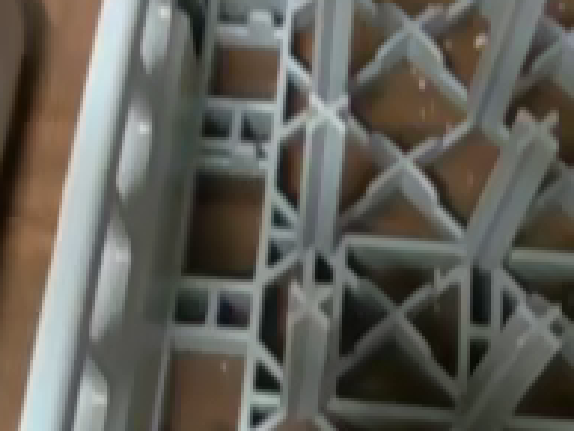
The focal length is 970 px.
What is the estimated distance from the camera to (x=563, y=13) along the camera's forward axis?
358 mm

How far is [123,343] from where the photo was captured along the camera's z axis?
0.251m

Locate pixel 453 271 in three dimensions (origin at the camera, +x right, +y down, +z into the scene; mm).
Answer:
(53, 18, 307)

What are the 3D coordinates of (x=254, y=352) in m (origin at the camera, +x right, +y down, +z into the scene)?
(-0.010, 0.042, 0.295)

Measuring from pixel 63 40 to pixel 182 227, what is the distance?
3.92 inches

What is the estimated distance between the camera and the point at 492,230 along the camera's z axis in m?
0.288

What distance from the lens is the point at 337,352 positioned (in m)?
0.297

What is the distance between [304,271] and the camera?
30.4cm

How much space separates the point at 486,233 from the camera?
29.0 centimetres

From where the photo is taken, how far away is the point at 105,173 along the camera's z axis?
0.760ft

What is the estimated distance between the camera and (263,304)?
11.92 inches

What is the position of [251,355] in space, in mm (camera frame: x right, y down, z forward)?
(-11, 43, 294)

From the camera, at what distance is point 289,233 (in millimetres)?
312

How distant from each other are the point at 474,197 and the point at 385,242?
39 mm

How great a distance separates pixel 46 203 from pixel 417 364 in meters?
0.138
